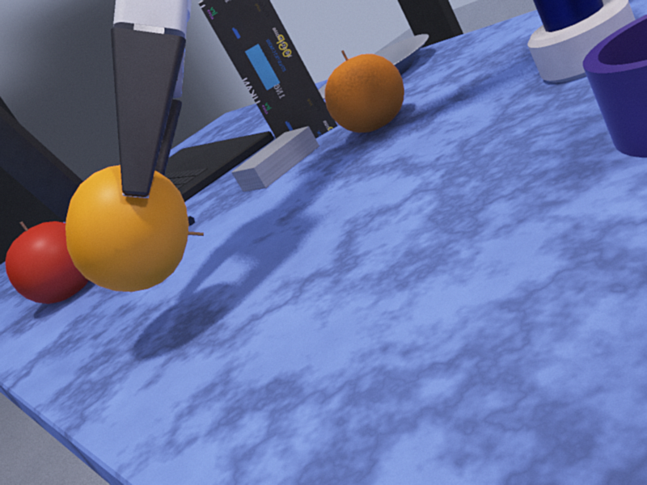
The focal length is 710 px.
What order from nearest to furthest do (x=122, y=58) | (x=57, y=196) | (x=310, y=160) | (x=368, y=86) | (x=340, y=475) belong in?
(x=340, y=475), (x=122, y=58), (x=368, y=86), (x=310, y=160), (x=57, y=196)

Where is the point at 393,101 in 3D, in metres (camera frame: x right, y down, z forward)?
(0.064, -0.129, 0.647)

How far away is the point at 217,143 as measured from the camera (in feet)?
3.36

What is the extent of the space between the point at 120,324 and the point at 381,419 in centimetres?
33.1

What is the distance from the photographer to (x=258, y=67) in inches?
29.41

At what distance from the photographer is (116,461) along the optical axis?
0.36 m

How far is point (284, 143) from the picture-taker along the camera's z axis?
716mm

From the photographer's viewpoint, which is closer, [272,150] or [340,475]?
[340,475]

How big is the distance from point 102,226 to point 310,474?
0.709ft

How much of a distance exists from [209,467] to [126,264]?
157mm

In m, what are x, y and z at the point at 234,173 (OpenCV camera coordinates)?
(-0.091, -0.071, 0.722)

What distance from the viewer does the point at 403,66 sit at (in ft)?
2.74

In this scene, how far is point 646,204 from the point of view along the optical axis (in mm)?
318

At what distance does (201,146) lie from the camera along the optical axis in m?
1.07

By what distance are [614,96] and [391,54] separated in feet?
1.98

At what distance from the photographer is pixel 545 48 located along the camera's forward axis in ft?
1.68

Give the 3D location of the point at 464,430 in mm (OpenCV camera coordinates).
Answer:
(50, 66, 249)

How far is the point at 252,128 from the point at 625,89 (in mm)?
771

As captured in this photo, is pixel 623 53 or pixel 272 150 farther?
pixel 272 150

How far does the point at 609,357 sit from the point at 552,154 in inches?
7.85

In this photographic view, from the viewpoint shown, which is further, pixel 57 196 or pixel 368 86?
pixel 57 196

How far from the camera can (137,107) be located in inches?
16.48

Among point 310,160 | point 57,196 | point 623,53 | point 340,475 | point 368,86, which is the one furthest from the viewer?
point 57,196
